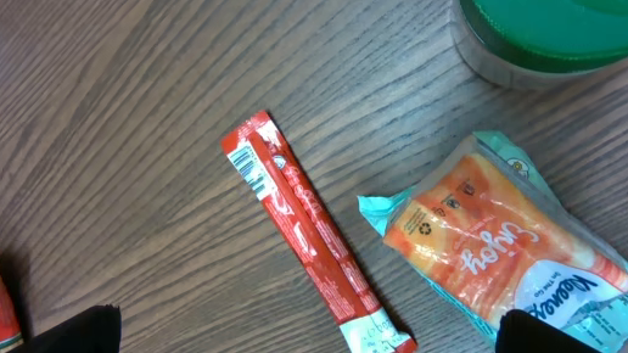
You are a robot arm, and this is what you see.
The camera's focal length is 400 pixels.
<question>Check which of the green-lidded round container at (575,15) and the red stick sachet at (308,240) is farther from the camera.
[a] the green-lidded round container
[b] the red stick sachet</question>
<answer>[b] the red stick sachet</answer>
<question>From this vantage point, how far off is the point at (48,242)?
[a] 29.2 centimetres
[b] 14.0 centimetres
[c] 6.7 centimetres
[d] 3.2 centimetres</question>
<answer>[a] 29.2 centimetres</answer>
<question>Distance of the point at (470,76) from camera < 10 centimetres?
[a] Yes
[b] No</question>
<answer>[b] No</answer>
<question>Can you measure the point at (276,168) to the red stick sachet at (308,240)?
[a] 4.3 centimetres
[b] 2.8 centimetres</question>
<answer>[a] 4.3 centimetres</answer>
